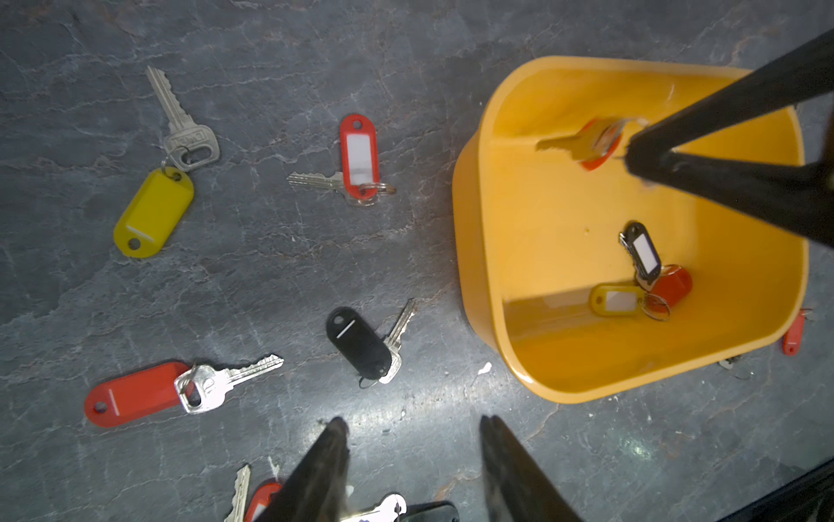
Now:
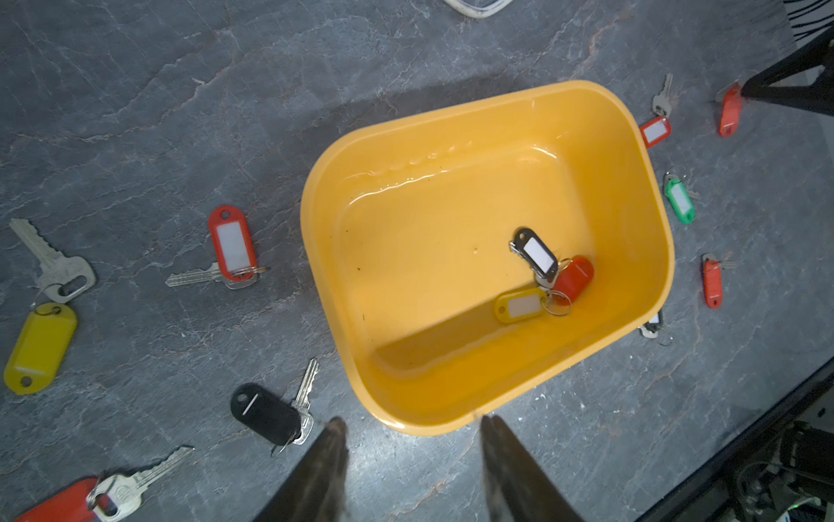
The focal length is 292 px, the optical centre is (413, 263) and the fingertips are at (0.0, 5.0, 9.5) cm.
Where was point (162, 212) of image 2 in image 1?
[296, 104]
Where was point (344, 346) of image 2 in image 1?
[478, 284]
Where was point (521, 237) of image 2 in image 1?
[632, 231]
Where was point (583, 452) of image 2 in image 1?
[640, 464]
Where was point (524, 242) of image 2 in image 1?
[635, 236]
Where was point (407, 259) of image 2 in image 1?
[522, 222]
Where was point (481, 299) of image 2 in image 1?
[581, 284]
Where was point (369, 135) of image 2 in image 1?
[555, 66]
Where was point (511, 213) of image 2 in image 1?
[627, 204]
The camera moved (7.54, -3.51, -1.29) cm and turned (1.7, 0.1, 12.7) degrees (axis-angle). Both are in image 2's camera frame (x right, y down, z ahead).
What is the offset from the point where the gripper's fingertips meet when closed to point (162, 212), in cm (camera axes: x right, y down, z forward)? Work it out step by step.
In image 1: (296, 104)
Lens distortion: small
Corrected for the turn = (296, 104) rotated by (-1.7, -0.1, -12.7) degrees = (266, 144)
Disparity in x = 266 − 162 = 104 px
Pixels from centre = 266 − 413 = -147 px
Depth = (focal length × move right − pixels from centre × move ahead) ÷ disparity = (292 × 7.54 − (-147) × (-1.29)) ÷ 104 = (2201.68 − 189.63) ÷ 104 = 2012.05 ÷ 104 = 19.3 cm
Right of the camera ≈ -16.7 cm
Down from the camera ≈ -3.1 cm
Offset = (right, down, depth) − fingertips = (-16.7, -3.1, 19.3) − (0.0, 5.0, 9.5) = (-16.7, -8.1, 9.8) cm
Between the fingers? no
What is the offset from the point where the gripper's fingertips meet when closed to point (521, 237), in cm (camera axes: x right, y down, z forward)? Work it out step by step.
In image 1: (632, 231)
Lens distortion: small
Corrected for the turn = (632, 231) rotated by (-1.7, -0.1, -12.7) degrees = (619, 193)
Disparity in x = 619 − 521 = 98 px
Pixels from centre = 619 − 413 = 206 px
Depth = (focal length × move right − pixels from centre × move ahead) ÷ disparity = (292 × 7.54 − 206 × (-1.29)) ÷ 98 = (2201.68 − (-265.74)) ÷ 98 = 2467.42 ÷ 98 = 25.2 cm
Right of the camera = (x − centre x) × depth ÷ focal length = (521 − 413) × 25.2 ÷ 292 = 9.3 cm
Down from the camera = (y − centre y) × depth ÷ focal length = (237 − 263) × 25.2 ÷ 292 = -2.2 cm
Offset = (right, down, depth) − fingertips = (9.3, -2.2, 25.2) − (0.0, 5.0, 9.5) = (9.3, -7.2, 15.7) cm
Between the fingers? no
